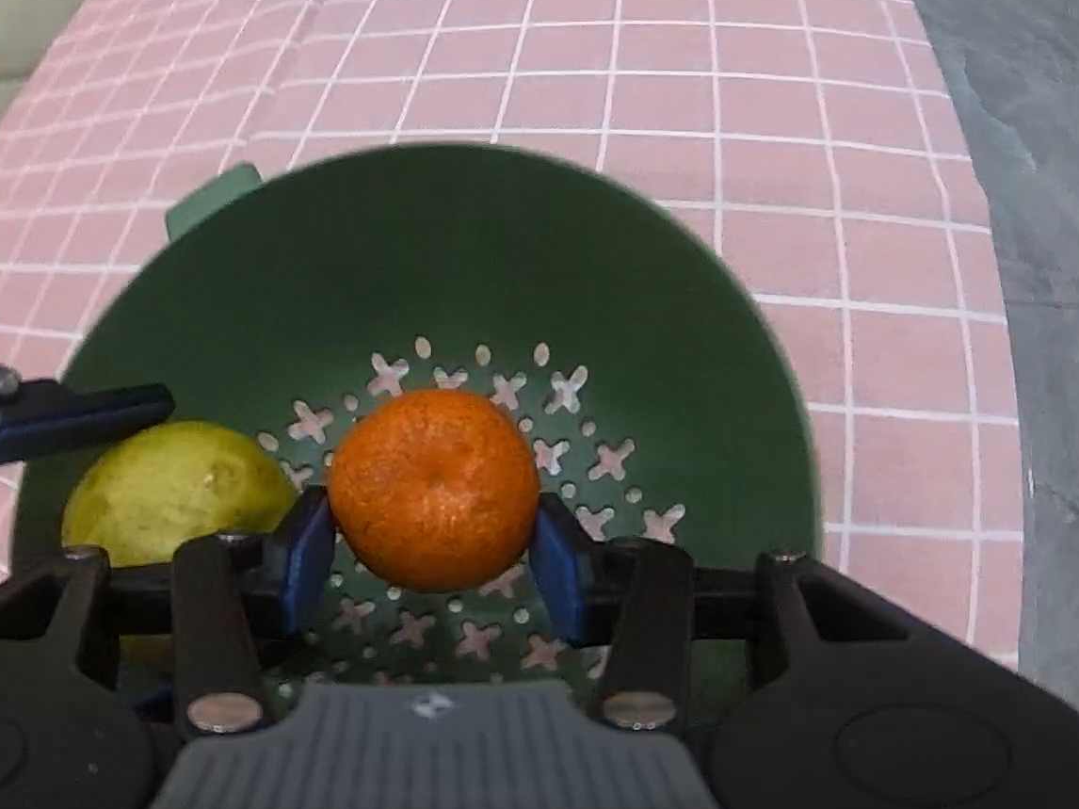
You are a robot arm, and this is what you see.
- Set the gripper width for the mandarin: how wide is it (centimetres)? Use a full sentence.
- From the image, the width of the mandarin is estimated at 3.9 centimetres.
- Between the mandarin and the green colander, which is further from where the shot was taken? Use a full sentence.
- Measured from the camera, the farther of the green colander and the mandarin is the green colander.
